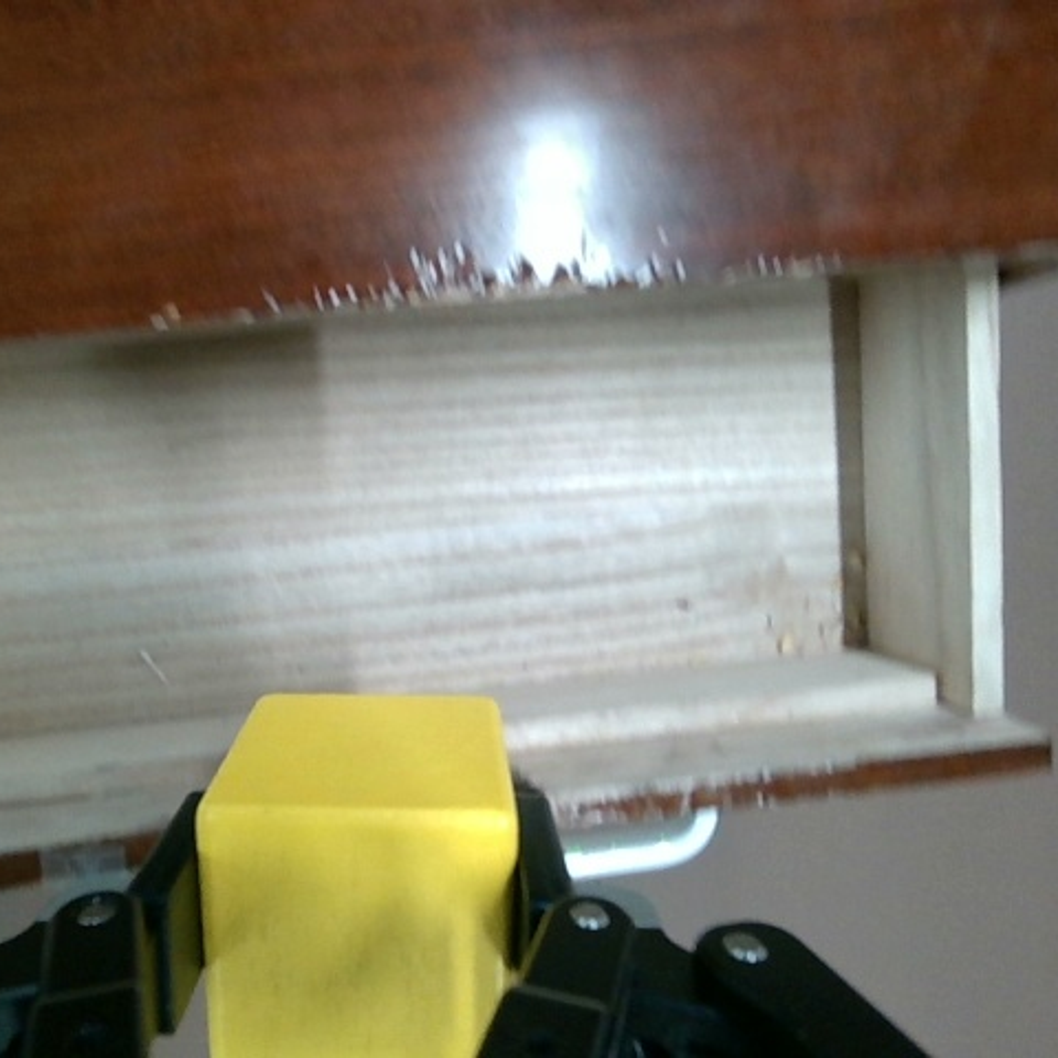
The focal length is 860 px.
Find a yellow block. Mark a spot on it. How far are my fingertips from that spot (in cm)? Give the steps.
Where the fingertips would meet: pixel (372, 843), depth ≈ 16.4 cm
Yellow block: pixel (358, 816), depth ≈ 13.2 cm
Ahead = object depth − fingertip depth = 13.2 − 16.4 = -3.2 cm
Right of the fingertips ≈ 0.0 cm
Down from the fingertips ≈ -1.6 cm
Distance = √(ahead² + right² + down²) = √((-3.2)² + 0.0² + (-1.6)²) = 3.6 cm
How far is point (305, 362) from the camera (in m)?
0.279
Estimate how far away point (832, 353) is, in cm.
29.6
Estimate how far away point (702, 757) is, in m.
0.250
